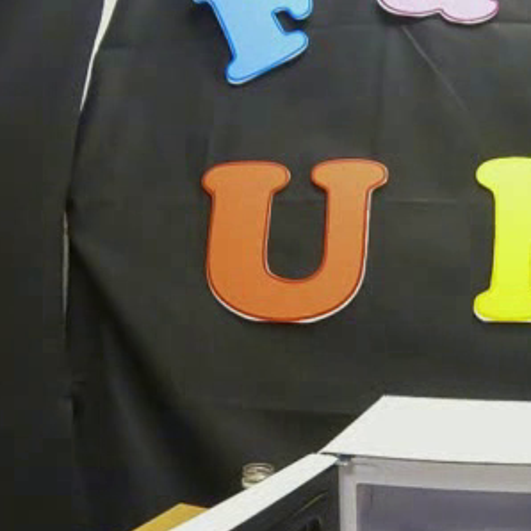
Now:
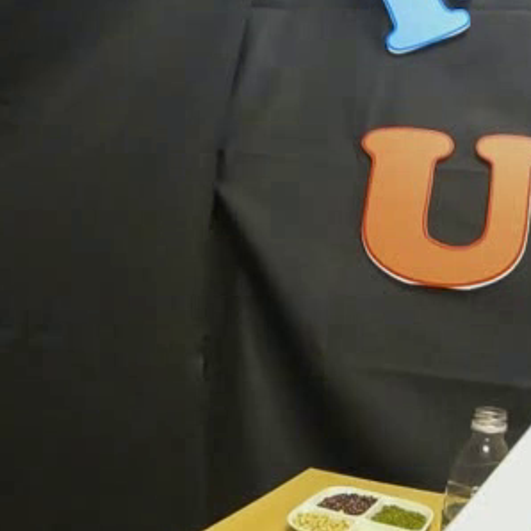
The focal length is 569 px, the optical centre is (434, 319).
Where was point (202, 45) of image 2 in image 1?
[48, 96]
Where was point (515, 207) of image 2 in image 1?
[353, 234]
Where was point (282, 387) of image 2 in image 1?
[152, 426]
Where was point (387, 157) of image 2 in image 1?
[226, 193]
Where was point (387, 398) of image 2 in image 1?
[244, 432]
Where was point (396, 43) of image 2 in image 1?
[235, 73]
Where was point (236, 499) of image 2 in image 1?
out of view
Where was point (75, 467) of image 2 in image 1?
out of view
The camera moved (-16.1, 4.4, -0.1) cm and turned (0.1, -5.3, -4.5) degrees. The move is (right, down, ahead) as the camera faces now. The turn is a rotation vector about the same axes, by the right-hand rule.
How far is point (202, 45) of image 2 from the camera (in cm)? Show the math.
Same point in image 1: (48, 96)
Lens distortion: too large to triangulate
Depth ≈ 78.6 cm
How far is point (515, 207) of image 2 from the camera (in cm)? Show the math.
Same point in image 1: (353, 234)
Lens distortion: too large to triangulate
Depth ≈ 86.4 cm
